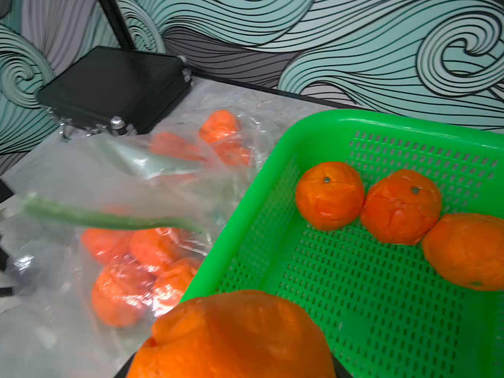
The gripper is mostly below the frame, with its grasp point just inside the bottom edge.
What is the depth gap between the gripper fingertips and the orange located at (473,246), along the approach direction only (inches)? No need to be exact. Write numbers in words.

Five inches

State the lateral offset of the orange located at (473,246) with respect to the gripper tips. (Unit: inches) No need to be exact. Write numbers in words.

Right eight inches

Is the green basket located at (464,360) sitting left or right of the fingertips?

Right

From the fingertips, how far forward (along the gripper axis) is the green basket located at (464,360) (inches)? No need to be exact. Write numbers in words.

Four inches

